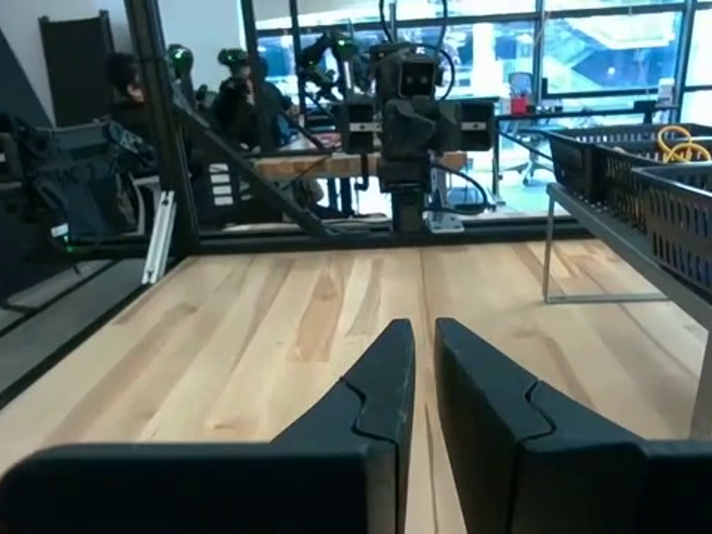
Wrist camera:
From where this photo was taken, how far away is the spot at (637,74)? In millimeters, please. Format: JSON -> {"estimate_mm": 3666}
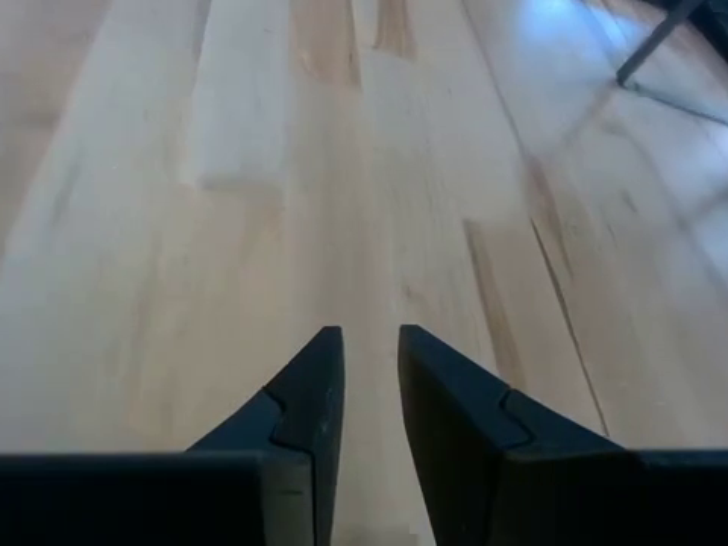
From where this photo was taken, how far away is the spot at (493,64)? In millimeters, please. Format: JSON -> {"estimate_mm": 349}
